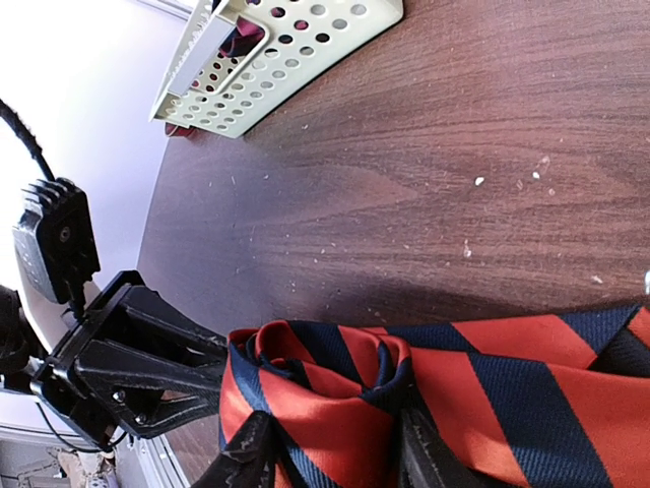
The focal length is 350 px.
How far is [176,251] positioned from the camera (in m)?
0.383

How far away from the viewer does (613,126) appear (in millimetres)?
77

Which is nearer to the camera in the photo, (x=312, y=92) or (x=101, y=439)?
(x=101, y=439)

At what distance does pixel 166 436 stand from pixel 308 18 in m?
0.412

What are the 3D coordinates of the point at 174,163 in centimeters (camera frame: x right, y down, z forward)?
(-25.4, -12.8, 51.5)

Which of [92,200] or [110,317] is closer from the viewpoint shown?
[110,317]

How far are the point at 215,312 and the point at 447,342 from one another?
0.202 metres

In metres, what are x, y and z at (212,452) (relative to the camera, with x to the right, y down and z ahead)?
(-0.091, 0.164, 0.224)

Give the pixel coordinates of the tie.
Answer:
[345,407]

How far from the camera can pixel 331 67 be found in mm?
205

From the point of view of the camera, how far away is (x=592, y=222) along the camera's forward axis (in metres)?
0.080

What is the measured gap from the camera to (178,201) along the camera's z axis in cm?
42.8

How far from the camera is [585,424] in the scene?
0.191 feet

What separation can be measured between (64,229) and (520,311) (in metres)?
0.177

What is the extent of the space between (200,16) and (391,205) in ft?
0.994

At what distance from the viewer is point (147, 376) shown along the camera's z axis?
130mm

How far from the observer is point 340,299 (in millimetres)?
155

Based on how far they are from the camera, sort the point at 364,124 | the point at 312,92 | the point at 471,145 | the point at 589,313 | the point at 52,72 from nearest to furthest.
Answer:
the point at 589,313
the point at 471,145
the point at 364,124
the point at 312,92
the point at 52,72
